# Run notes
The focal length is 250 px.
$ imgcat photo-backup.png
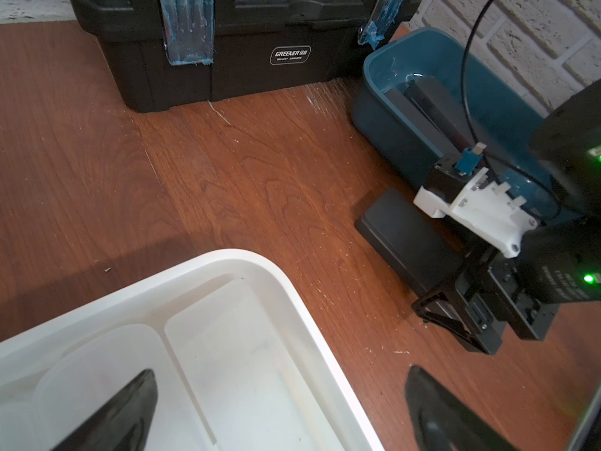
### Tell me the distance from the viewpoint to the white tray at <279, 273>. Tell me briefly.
19.5 cm or so.

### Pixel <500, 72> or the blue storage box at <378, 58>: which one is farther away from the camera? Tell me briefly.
Farther: pixel <500, 72>

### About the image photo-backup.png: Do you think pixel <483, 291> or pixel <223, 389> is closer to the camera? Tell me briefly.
It's pixel <223, 389>.

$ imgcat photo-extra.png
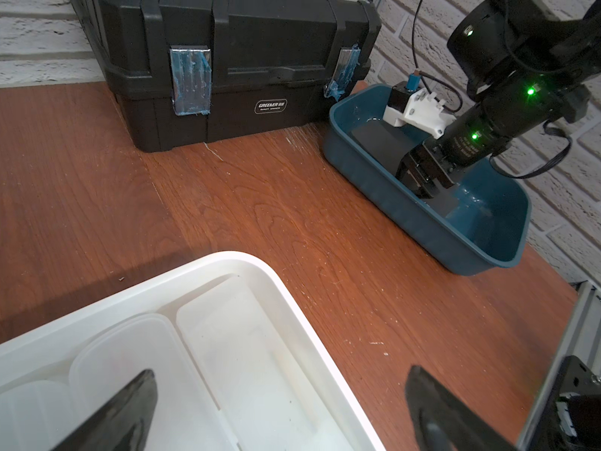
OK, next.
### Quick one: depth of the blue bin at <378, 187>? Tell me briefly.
Approximately 41.6 cm.

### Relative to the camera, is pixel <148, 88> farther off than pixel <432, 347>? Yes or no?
No.

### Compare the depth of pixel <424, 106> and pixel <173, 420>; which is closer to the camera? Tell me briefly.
Pixel <173, 420>, it seems.

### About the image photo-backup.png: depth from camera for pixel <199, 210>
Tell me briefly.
About 26.7 cm.

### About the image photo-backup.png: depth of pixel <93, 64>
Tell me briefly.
About 30.0 cm from the camera.

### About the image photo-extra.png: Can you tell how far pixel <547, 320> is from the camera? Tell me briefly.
Close to 44.3 cm.

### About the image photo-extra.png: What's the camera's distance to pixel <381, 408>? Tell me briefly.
It's 27.6 cm away.

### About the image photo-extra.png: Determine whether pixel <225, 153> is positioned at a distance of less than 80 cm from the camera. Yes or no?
Yes.

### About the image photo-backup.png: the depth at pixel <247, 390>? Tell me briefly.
That's 17.8 cm.

